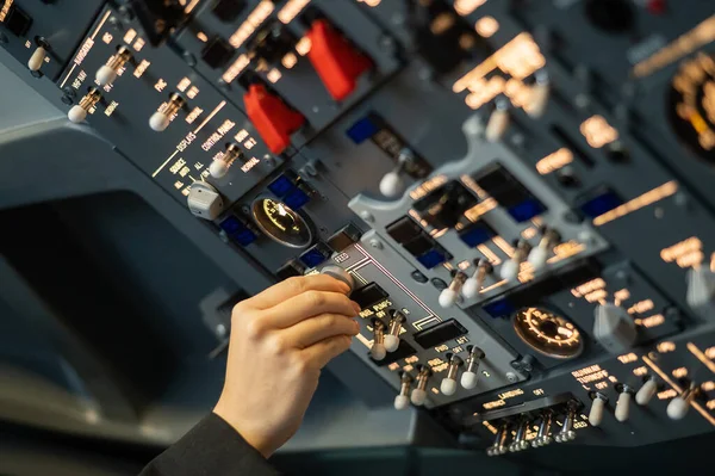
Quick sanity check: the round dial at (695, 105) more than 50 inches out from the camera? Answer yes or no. no
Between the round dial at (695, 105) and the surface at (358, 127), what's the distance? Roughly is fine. 11 inches
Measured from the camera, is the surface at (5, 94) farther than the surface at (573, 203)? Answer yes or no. yes
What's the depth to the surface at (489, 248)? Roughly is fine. 45 inches
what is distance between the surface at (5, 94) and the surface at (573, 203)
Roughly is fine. 27 inches
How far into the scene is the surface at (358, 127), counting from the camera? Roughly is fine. 44 inches
